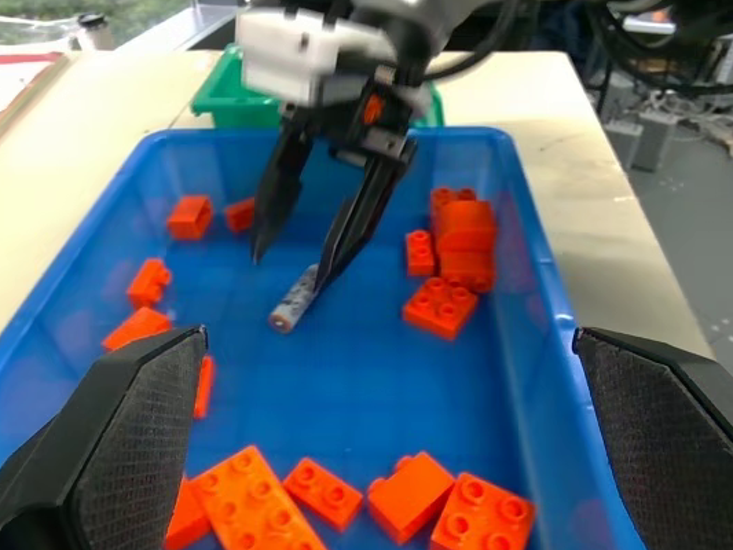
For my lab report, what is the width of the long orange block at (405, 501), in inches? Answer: About 0.8 in across.
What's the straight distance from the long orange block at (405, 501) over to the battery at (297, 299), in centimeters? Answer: ~12.6 cm
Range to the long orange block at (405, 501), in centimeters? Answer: Roughly 20.6 cm from the viewpoint.
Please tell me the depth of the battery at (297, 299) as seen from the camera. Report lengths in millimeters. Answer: It's about 292 mm away.
